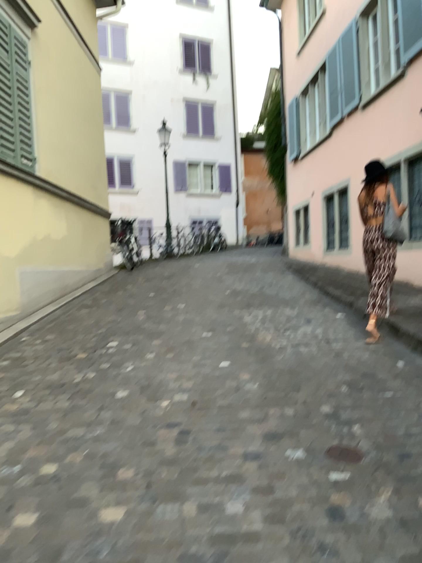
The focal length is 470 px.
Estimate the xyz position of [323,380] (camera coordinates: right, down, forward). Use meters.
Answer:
(0.82, 0.76, 3.41)

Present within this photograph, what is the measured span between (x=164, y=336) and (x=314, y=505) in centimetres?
281

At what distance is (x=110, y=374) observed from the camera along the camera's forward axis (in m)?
3.64

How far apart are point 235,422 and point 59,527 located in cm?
118

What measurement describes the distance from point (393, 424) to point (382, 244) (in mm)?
2198

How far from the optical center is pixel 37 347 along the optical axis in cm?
437

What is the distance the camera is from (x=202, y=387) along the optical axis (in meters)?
3.34

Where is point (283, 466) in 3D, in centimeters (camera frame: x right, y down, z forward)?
(36, 94, 233)

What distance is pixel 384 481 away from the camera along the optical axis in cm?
219

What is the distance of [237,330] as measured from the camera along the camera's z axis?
4.84m

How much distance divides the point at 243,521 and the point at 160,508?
1.19 feet

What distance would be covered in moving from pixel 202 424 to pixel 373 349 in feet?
6.31

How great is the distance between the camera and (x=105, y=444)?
101 inches

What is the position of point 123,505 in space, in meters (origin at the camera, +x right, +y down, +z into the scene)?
(-0.38, 1.00, 2.04)

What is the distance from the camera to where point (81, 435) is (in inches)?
105

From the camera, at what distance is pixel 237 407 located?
300 cm

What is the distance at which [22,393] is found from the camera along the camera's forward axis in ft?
10.8
